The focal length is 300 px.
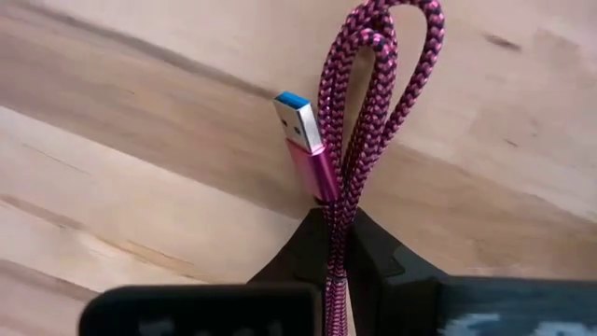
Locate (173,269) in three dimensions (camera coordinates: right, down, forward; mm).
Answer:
(-69, 53, 158)

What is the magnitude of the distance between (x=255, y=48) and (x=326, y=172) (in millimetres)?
49

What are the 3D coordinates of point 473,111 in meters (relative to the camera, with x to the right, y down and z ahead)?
(0.058, -0.019, 0.102)

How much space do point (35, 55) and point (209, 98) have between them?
2.66 inches

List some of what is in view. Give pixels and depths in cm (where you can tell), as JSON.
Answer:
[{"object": "magenta-red braided cable", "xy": [379, 84]}, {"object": "blue-tipped plug", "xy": [298, 126], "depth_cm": 8.4}]

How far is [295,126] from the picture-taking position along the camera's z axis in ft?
0.279

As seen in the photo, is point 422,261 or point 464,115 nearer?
point 422,261

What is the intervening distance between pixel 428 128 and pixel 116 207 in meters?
0.142

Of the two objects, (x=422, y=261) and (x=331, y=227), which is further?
(x=331, y=227)

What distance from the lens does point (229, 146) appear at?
0.119m

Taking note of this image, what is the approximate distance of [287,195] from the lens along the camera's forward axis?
12.6cm

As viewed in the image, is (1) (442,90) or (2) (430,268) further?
(1) (442,90)

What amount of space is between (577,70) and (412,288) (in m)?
0.095

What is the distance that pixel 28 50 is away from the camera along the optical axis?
0.365ft

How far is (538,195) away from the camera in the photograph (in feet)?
0.370

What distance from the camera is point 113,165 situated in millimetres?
131

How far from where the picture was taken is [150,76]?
11.0 cm

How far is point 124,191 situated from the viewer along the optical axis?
0.137 meters
